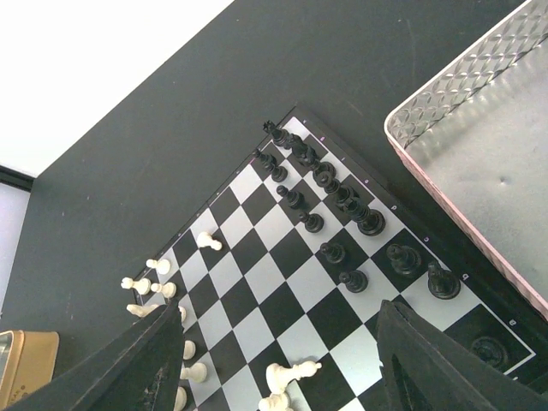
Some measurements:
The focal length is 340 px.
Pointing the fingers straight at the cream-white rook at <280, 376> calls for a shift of 0.2cm to the right and 13.5cm down.
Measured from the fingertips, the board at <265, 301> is 18.1cm away.
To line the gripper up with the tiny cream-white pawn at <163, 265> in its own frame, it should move 12.2cm to the left and 14.2cm down.
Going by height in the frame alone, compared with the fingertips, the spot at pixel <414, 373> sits lower.
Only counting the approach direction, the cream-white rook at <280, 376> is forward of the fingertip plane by 8.5cm.
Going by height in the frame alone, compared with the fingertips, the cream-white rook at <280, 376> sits lower.
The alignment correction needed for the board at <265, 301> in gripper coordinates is 0.9cm to the left and 11.6cm down.
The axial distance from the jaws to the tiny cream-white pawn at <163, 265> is 22.1cm.
